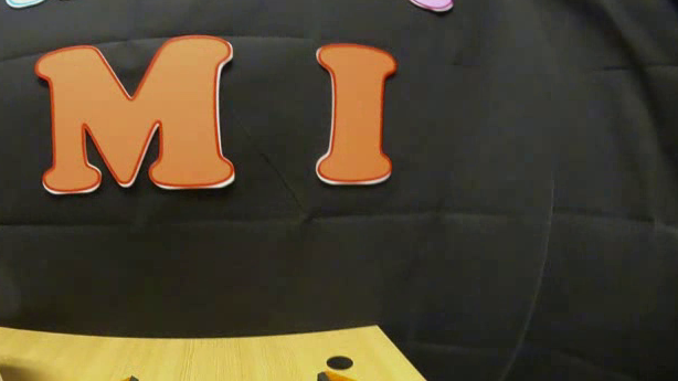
[request] Quick one: depth of the point at (440, 330) (inches)? Digits only.
[reply] 30.6
[request] In this photo, does the point at (80, 308) lie less than 45 inches from the point the shot was taken from? Reply YES or NO.
[reply] YES.
[request] In this photo, does the point at (94, 103) lie less than 30 inches from the point the shot was taken from? Reply YES or NO.
[reply] YES.
